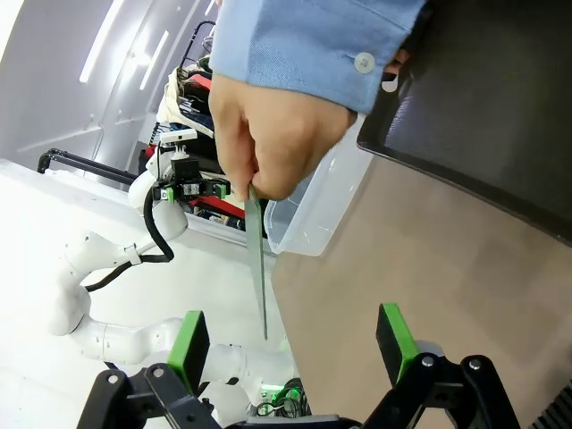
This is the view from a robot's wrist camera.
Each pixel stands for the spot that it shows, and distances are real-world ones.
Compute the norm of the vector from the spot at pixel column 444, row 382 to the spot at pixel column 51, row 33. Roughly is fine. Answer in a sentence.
They're about 2.7m apart.

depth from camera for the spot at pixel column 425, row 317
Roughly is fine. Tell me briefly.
Estimated at 0.4m.

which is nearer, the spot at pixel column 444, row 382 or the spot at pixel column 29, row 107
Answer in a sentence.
The spot at pixel column 444, row 382 is closer to the camera.

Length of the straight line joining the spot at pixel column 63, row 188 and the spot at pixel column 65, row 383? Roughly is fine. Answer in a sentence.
The distance is about 1.7m.

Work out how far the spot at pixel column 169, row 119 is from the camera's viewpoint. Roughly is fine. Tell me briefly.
Somewhere near 1.7m.

